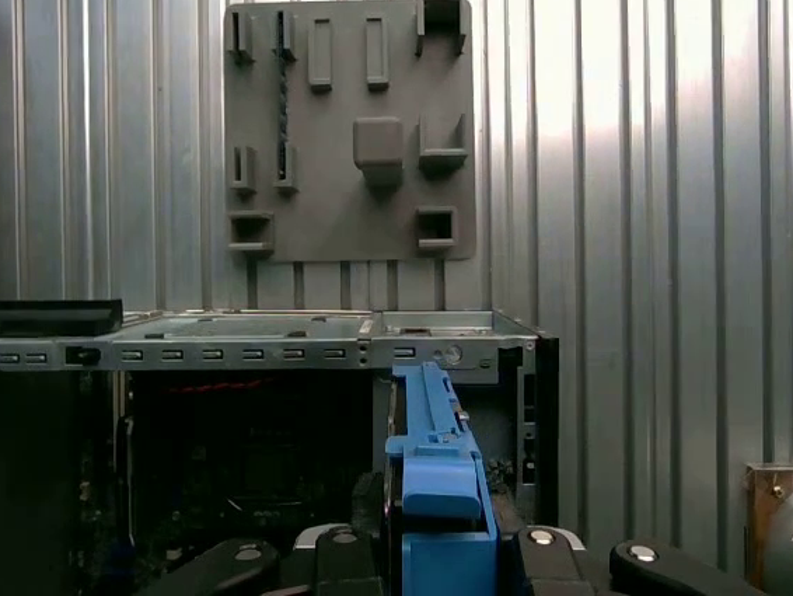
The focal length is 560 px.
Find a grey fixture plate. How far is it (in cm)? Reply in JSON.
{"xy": [338, 185], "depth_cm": 46.0}
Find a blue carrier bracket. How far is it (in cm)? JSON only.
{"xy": [439, 455], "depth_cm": 13.5}
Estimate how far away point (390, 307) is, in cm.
46.7
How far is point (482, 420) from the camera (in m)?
0.31
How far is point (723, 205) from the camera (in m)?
0.47
